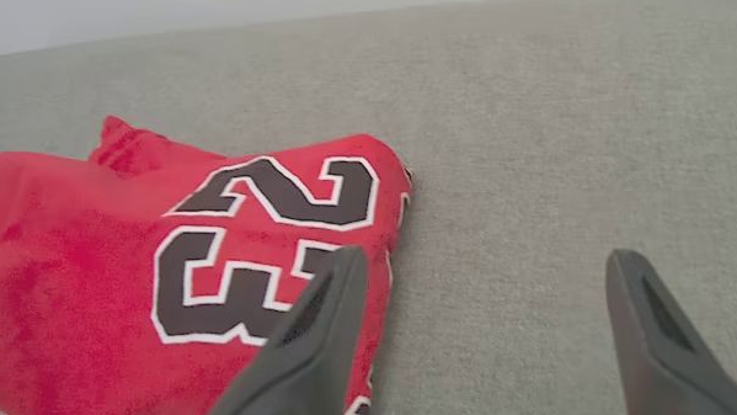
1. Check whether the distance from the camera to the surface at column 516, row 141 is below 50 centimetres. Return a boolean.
True
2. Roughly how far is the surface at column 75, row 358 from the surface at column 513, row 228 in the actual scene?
About 18.0 centimetres
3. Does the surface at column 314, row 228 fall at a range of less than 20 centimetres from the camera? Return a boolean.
False
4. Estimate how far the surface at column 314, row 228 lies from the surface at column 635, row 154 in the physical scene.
About 15.7 centimetres
